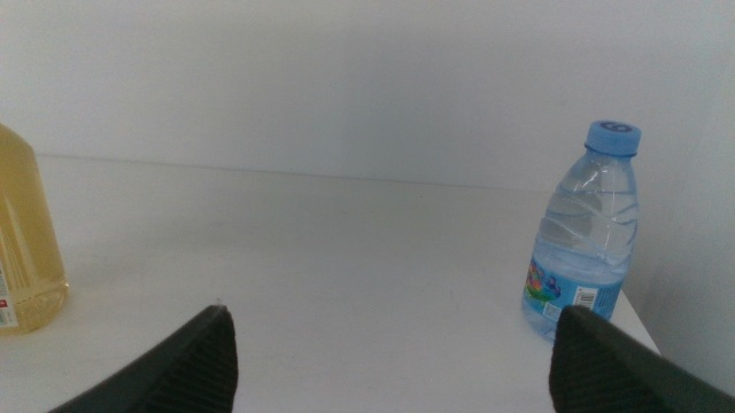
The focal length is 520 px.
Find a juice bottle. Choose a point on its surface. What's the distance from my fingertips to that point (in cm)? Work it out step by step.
Where the fingertips would meet: pixel (391, 349), depth ≈ 11.9 cm
Juice bottle: pixel (23, 242), depth ≈ 35.8 cm
Forward = object depth − fingertip depth = 35.8 − 11.9 = 23.9 cm
Right of the fingertips ≈ -23.8 cm
Down from the fingertips ≈ -0.9 cm
Distance = √(forward² + right² + down²) = √(23.9² + (-23.8)² + (-0.9)²) = 33.7 cm
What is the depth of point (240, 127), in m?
0.624
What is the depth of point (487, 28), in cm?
55.8
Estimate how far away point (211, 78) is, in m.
0.598
